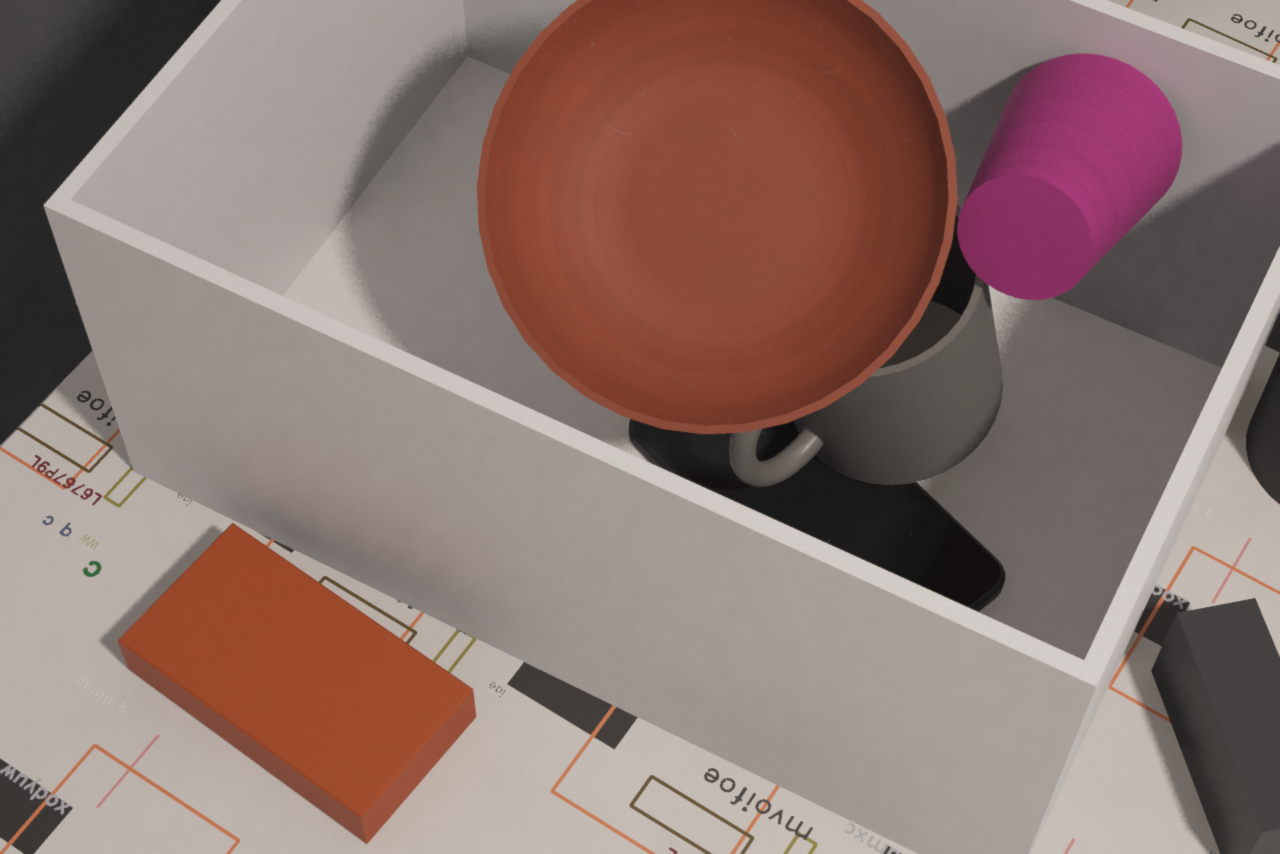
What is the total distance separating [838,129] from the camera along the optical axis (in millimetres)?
810

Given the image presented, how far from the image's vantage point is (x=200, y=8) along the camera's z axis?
4.285ft

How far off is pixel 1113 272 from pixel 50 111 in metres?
0.615

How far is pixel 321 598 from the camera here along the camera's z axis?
0.837 meters

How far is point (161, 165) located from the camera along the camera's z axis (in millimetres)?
802

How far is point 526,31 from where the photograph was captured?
0.980m

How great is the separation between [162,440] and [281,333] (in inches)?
5.45

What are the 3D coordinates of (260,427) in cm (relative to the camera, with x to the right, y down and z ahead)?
(-13.7, 0.0, 80.5)

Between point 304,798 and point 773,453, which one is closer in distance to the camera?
point 304,798

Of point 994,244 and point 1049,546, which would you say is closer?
point 994,244

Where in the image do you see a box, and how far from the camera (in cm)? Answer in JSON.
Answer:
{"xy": [299, 681], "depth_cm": 81.8}

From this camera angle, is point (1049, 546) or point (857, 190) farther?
point (1049, 546)

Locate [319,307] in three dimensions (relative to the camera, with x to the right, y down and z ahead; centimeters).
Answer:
(-13.4, -5.0, 93.7)

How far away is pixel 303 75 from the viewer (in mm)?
874

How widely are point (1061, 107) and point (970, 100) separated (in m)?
0.082

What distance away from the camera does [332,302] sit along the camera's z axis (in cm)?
93.9

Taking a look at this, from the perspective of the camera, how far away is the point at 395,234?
0.959m

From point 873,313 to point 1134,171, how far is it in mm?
105
